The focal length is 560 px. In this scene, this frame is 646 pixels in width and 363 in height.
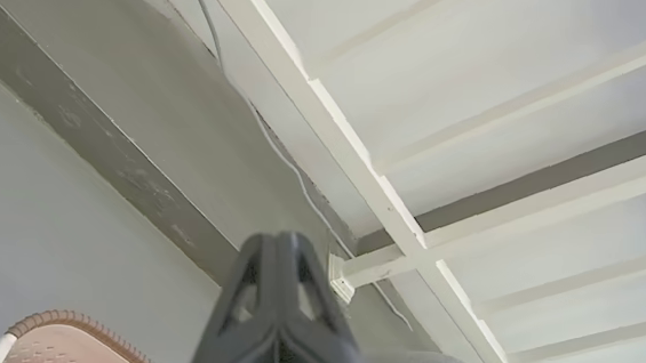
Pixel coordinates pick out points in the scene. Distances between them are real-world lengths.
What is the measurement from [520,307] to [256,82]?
2.181ft

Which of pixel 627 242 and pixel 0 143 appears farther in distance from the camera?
pixel 627 242

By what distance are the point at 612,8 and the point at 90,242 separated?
0.89 m

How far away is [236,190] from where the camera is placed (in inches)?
33.24

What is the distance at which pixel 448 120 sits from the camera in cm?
111.4

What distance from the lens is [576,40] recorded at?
101.0cm

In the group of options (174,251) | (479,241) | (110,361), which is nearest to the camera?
(110,361)

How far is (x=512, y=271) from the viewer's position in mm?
1231

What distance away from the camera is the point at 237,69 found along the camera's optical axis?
998mm

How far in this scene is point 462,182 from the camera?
120.8 cm

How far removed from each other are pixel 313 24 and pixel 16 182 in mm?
585

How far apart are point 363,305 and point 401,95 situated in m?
0.41

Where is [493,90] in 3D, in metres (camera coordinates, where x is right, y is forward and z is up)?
(0.307, 1.074, 0.165)

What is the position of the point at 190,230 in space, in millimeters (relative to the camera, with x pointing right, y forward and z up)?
(-184, 762, -67)

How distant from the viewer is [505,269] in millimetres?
1235

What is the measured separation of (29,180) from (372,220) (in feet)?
2.38

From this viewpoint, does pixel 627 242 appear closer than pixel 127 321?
No

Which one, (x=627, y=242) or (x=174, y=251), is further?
(x=627, y=242)

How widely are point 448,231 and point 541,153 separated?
32.0 cm

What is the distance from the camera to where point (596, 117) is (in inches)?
43.35

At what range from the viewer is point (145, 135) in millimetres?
701

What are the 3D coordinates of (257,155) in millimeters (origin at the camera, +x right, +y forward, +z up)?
(-113, 959, 44)

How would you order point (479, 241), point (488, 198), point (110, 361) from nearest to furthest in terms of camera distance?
1. point (110, 361)
2. point (479, 241)
3. point (488, 198)
